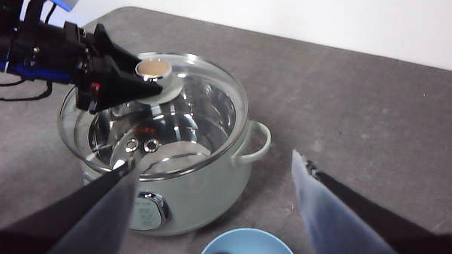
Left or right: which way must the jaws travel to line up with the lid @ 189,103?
left
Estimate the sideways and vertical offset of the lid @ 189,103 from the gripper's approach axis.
4.5 centimetres to the left; 12.9 centimetres down
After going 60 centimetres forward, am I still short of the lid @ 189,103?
no
